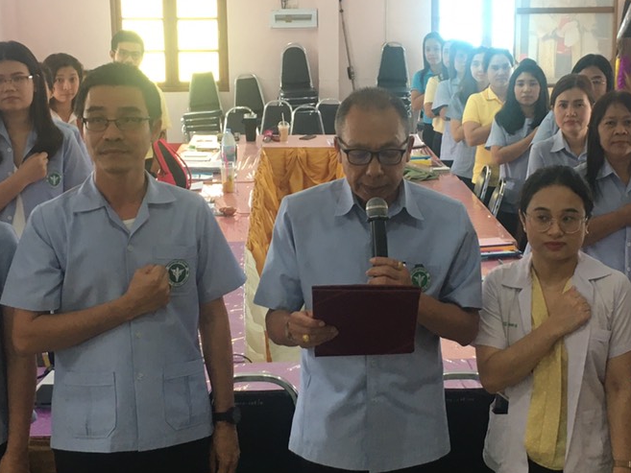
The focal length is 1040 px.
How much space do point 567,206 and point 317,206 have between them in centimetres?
58

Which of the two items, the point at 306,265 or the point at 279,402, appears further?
the point at 279,402

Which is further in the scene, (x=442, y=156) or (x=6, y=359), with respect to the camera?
(x=442, y=156)

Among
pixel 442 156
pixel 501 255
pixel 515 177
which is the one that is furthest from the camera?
pixel 442 156

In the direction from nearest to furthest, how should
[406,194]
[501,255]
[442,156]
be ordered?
[406,194], [501,255], [442,156]

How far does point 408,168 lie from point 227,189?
1172 millimetres

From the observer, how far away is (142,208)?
2.41 m

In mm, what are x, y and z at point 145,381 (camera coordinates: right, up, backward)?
(-387, -331, -2379)

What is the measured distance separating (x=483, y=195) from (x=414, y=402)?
3637 millimetres

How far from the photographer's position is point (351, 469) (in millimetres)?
2387

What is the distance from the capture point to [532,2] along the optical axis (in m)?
11.9

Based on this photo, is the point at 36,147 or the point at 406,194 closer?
the point at 406,194

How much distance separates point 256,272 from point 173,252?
151 centimetres

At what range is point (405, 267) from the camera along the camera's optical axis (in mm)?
2240

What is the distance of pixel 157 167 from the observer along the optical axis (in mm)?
4240

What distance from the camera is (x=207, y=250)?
2.48 metres

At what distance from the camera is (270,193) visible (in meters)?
4.78

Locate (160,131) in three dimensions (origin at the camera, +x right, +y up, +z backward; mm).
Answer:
(-452, 306, -3061)

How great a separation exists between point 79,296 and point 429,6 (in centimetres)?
1030

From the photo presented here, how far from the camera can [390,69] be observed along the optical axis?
11.9 m

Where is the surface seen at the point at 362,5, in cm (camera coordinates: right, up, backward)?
(55, 271, -1216)

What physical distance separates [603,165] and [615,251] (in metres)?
0.30

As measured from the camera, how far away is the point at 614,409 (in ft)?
7.99
